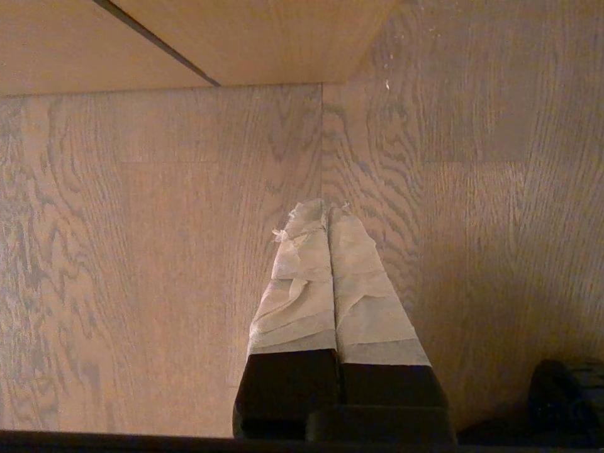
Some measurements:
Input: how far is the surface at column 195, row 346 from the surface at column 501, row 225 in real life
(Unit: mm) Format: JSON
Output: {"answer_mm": 469}
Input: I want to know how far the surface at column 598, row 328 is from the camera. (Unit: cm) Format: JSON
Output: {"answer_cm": 59.9}
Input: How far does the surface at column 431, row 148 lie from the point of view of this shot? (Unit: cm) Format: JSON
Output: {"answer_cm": 55.1}
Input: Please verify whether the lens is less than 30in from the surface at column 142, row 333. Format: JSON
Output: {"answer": true}
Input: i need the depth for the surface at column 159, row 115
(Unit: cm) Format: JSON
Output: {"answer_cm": 54.1}
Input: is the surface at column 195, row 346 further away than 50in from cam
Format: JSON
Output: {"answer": false}
